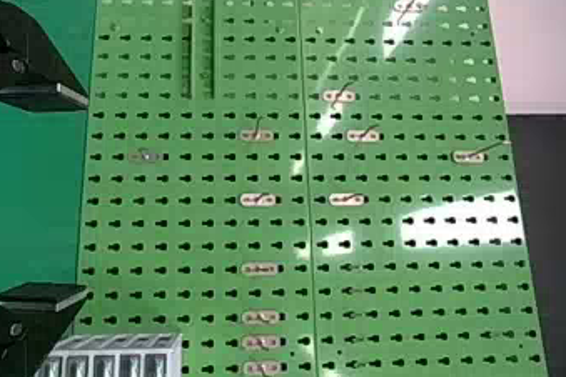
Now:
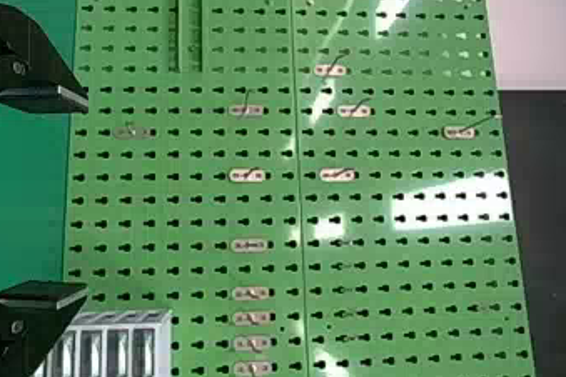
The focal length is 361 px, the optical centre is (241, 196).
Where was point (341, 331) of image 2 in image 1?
[352, 356]
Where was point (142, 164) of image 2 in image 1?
[155, 188]
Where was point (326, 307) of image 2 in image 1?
[337, 332]
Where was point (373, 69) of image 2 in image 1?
[381, 94]
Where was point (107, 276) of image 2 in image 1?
[119, 299]
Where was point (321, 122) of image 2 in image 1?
[330, 147]
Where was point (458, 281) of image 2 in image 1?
[470, 306]
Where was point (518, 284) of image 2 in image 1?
[532, 310]
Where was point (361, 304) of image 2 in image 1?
[372, 329]
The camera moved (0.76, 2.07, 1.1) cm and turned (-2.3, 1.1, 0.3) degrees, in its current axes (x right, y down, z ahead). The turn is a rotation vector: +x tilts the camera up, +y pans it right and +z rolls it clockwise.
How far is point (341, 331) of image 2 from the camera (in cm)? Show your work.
In image 1: (352, 356)
Lens distortion: small
Corrected for the turn = (352, 356) rotated by (2.3, -1.1, -0.3) degrees = (343, 338)
Disparity in y = 338 - 331 = 7 px, too small to triangulate
Estimated depth ~ 75.2 cm
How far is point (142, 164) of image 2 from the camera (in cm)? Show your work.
In image 1: (155, 188)
Lens distortion: small
Corrected for the turn = (155, 188) rotated by (2.3, -1.1, -0.3) degrees = (147, 174)
Disparity in y = 174 - 164 = 10 px
Pixels from centre = 174 - 196 = -22 px
Depth = (focal length * move down - pixels from centre * move ahead) / disparity = (361 * 2.07 - (-22) * 1.1) / 10 = (747.27 - (-24.2)) / 10 = 771.47 / 10 = 77.1 cm
